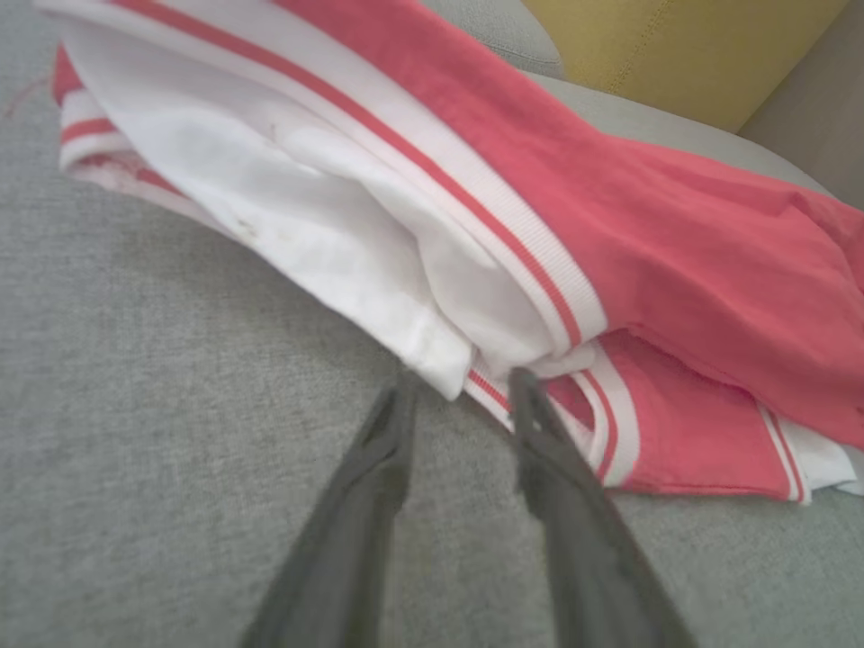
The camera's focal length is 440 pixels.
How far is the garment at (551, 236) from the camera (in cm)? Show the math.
True size ~ 7.8 cm
Edge pixels: (475, 398), (600, 133)
Size in pixels = sqrt((600 - 475)**2 + (398 - 133)**2) = 293 px
Distance from the camera = focal length * true size / size in pixels = 440 * 7.8 / 293 = 11.7 cm
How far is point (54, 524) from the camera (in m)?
0.077
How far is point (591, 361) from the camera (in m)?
0.130
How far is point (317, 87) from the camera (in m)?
0.102
